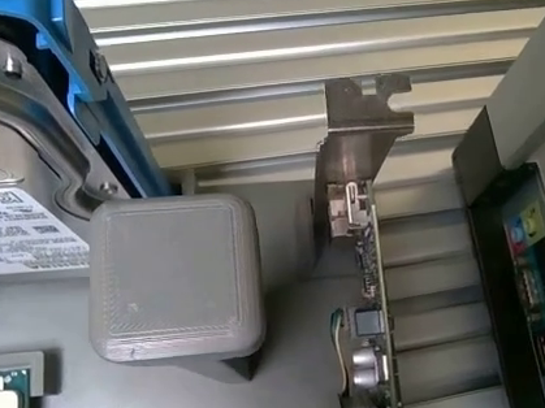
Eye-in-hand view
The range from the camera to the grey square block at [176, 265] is 8.4 centimetres.
